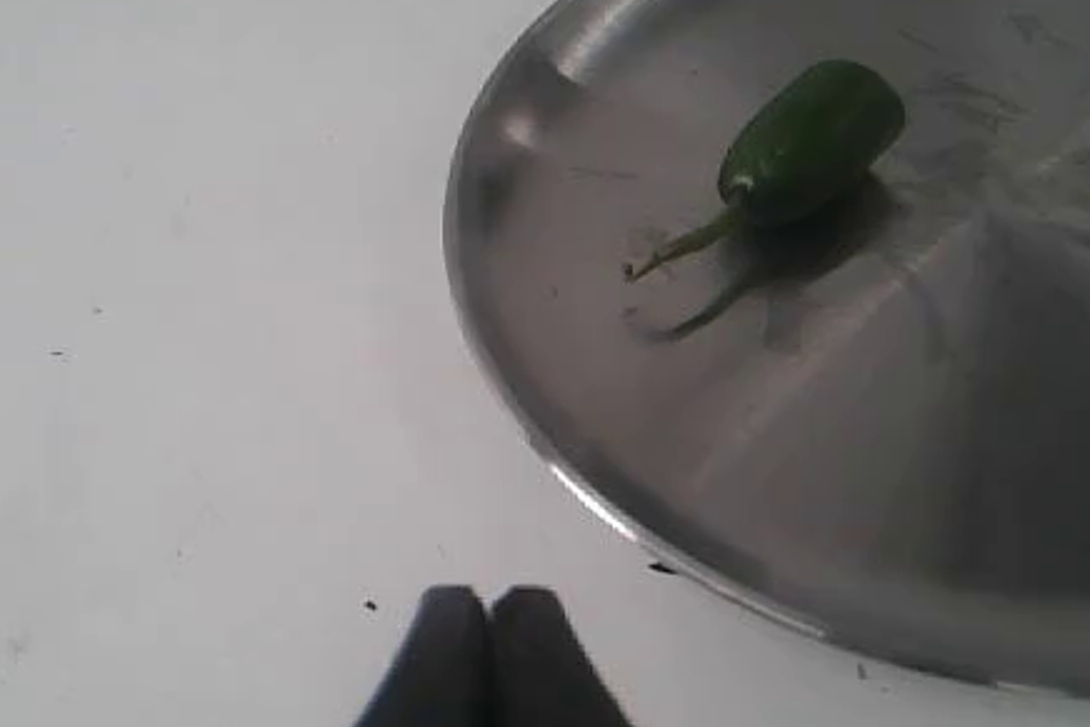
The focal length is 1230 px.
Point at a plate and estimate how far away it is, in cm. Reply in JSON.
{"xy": [1078, 530], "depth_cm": 23.5}
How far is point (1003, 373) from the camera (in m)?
0.262
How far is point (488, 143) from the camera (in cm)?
32.1
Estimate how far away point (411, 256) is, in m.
0.313
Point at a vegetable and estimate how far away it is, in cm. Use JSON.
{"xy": [808, 138], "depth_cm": 28.7}
